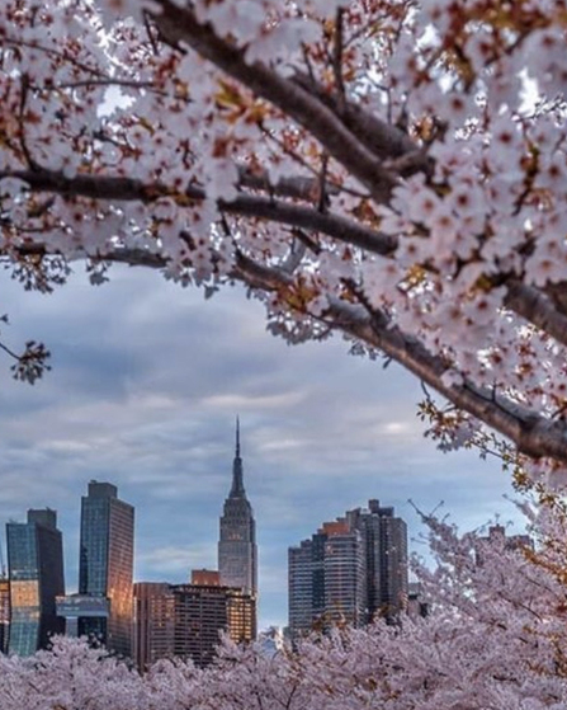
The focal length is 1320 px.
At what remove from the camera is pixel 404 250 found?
13.0ft

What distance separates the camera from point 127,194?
4.60m

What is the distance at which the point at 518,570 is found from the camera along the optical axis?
18.4 meters

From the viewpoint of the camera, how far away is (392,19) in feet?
19.7

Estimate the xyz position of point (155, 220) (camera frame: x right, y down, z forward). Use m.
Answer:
(-0.50, -0.52, 5.20)

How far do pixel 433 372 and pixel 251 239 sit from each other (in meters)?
1.55

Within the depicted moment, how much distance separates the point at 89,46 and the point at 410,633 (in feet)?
59.5

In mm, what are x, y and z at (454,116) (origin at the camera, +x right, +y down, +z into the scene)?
(525, -729, 4093)

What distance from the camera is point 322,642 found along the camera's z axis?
87.4ft

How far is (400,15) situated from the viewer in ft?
18.0

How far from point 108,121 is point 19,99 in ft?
3.30

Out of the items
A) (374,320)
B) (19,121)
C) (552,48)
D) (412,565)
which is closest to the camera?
(552,48)

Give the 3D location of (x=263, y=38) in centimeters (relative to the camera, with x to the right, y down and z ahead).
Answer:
(-5, -86, 368)

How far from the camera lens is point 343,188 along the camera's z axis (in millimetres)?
4796

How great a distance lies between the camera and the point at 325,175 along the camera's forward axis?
451 centimetres

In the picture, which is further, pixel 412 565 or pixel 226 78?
pixel 412 565

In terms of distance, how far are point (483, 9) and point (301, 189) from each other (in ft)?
4.48

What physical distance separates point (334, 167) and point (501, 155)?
1664mm

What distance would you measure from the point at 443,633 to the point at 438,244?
18.6 m

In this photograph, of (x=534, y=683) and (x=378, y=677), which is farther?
(x=378, y=677)

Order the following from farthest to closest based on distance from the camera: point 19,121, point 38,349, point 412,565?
point 412,565
point 38,349
point 19,121

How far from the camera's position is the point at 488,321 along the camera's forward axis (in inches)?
170

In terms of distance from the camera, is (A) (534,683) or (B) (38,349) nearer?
(B) (38,349)
